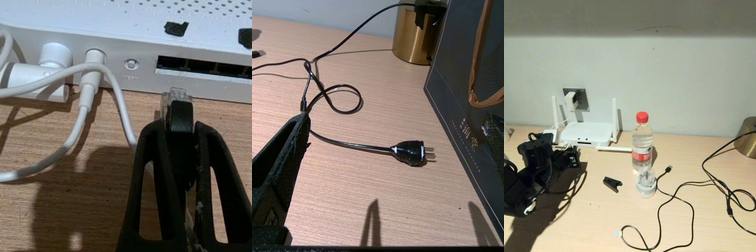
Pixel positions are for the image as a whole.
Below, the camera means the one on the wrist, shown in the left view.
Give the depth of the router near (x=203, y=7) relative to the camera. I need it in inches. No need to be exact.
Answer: Approximately 6in.
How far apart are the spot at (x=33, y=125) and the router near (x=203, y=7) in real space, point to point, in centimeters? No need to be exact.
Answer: My estimate is 9cm.
